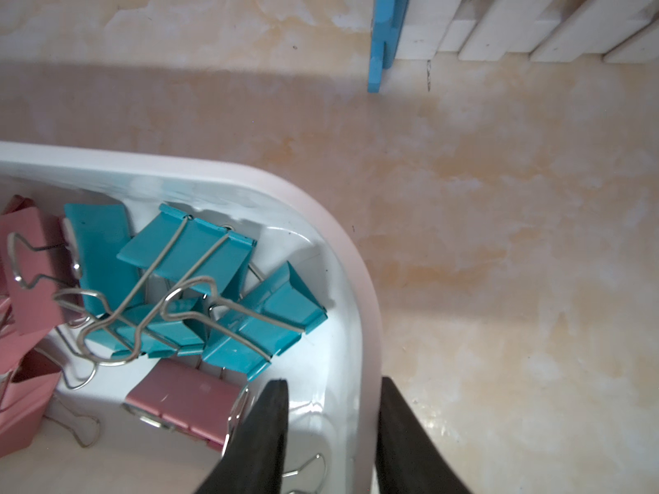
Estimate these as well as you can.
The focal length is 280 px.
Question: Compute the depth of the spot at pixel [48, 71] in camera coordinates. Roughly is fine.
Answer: 160 mm.

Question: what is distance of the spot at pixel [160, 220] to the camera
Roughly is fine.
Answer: 132 mm.

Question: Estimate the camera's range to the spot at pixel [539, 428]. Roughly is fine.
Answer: 148 mm.

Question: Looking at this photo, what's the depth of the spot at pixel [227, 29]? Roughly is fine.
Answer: 151 mm.

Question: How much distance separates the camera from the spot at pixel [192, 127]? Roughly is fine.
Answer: 155 mm.

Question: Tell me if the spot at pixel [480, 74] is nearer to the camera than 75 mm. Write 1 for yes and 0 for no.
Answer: 0

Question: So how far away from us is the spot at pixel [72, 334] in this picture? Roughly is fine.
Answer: 154 mm.

